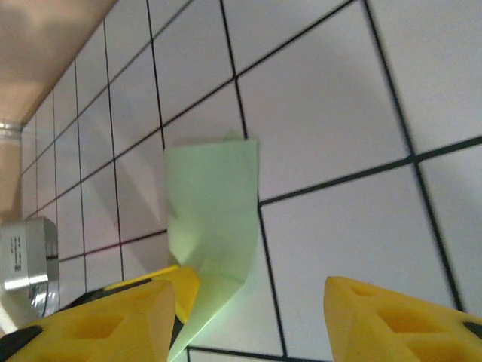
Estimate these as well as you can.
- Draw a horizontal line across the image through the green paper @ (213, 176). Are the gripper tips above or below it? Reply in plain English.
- In the image, the gripper tips are below the green paper @ (213, 176).
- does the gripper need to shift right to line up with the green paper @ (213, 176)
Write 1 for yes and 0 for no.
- 0
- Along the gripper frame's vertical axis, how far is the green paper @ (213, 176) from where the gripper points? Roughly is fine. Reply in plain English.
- The up/down offset of the green paper @ (213, 176) from the tool axis, in the gripper's own frame, is 3 cm down.
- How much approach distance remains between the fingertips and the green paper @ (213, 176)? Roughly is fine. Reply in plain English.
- Counting only the direction the gripper points, the green paper @ (213, 176) is ahead of the jaw tips by 15 cm.
